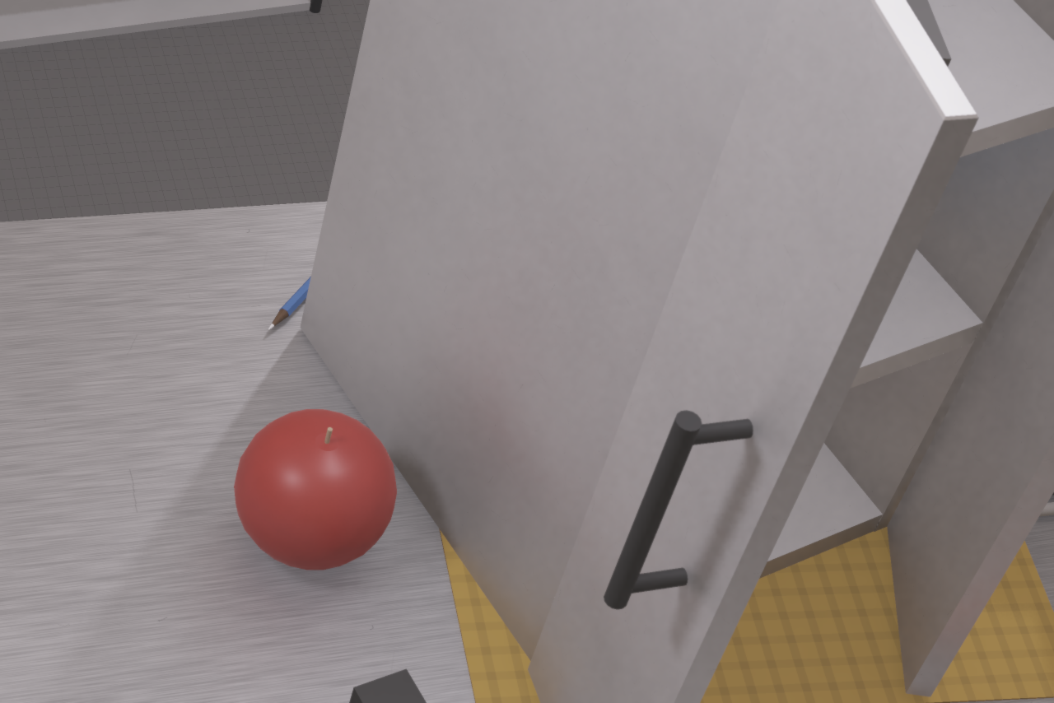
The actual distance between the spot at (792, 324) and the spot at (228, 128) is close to 1.8 meters.
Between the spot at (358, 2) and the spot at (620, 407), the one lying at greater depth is the spot at (358, 2).
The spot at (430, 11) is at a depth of 1.1 meters.
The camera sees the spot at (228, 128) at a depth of 2.6 meters.
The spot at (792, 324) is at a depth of 0.9 meters.
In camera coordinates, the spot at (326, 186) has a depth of 2.6 meters.
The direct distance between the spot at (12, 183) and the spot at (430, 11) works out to 1.5 meters.
